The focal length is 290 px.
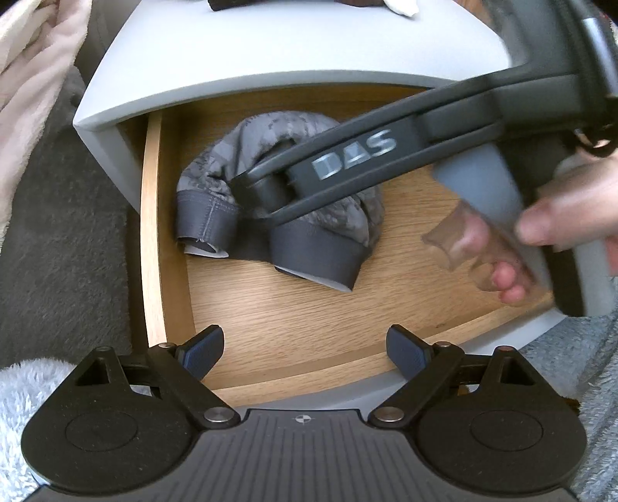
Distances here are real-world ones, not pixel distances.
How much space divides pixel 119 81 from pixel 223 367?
0.675ft

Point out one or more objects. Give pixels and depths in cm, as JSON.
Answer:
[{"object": "grey nightstand", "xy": [270, 50], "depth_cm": 14.2}]

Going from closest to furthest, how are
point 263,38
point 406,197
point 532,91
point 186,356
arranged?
point 532,91 → point 186,356 → point 263,38 → point 406,197

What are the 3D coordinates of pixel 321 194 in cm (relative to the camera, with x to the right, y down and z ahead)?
(0.5, -2.4, 8.9)

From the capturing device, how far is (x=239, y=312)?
0.707 ft

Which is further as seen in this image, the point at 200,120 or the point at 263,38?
the point at 200,120

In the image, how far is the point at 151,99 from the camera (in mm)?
127

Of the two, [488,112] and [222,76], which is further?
[222,76]

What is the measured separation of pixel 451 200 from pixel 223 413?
279 mm

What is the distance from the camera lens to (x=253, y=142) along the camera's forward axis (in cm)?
18.2

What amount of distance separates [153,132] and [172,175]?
0.041m

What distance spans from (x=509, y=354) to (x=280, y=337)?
0.158 metres

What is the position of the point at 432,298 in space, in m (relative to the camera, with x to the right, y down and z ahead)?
(0.105, 0.021, 0.234)

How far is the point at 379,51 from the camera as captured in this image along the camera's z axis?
0.153 m

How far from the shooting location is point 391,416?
6.3 cm

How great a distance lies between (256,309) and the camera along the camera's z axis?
21.7cm

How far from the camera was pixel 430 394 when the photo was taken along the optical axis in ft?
0.233

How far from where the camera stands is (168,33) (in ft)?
0.473
